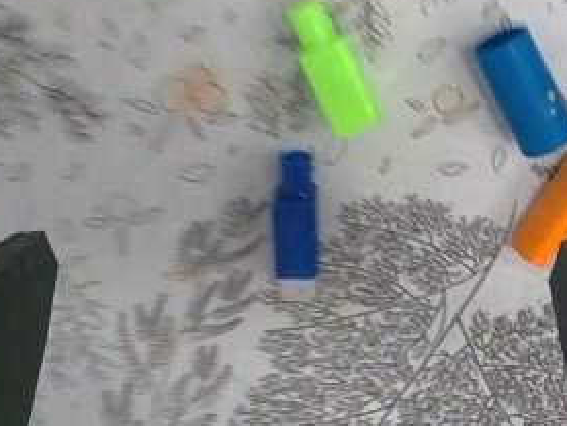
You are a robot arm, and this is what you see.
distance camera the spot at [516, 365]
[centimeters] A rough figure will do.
26 cm.
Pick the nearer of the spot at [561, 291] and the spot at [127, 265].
The spot at [561, 291].
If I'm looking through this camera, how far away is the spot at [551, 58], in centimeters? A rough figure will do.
22 cm.
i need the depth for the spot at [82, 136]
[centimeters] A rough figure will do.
24 cm.
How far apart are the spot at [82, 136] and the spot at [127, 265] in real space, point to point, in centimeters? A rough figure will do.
4 cm.
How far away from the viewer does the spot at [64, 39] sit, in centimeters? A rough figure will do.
23 cm.
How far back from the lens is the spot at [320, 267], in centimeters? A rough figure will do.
25 cm.
